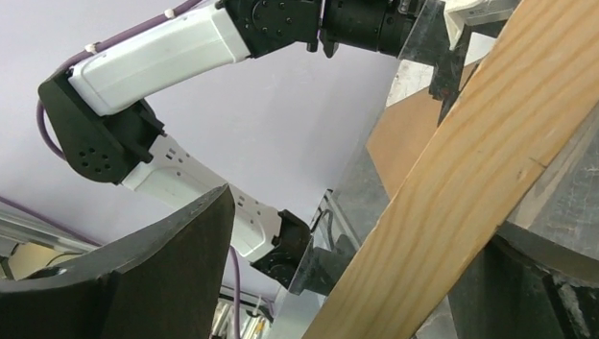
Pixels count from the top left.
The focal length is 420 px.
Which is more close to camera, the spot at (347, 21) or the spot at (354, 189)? The spot at (347, 21)
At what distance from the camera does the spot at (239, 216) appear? 21 in
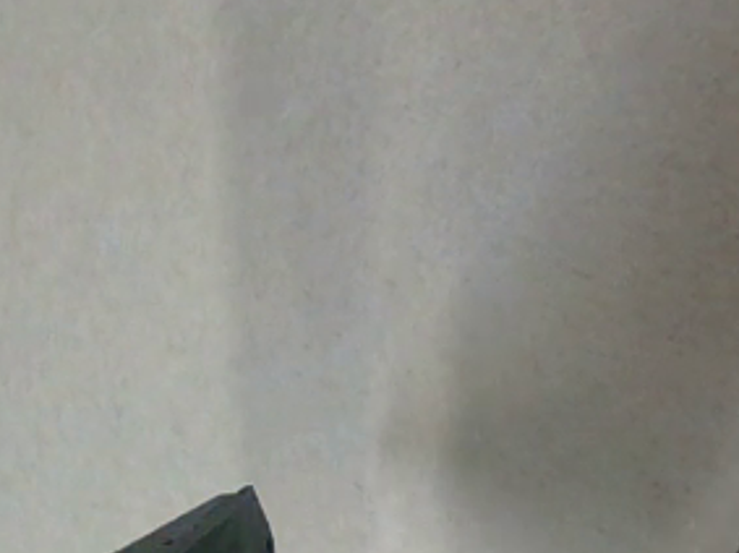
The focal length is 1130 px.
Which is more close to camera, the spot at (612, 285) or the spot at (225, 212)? The spot at (612, 285)
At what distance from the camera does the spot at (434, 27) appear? 6 in
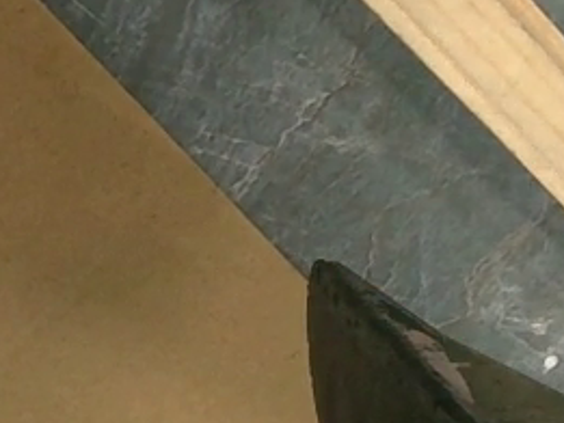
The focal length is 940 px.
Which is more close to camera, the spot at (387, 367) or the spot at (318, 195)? The spot at (387, 367)
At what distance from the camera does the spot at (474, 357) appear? 4 in
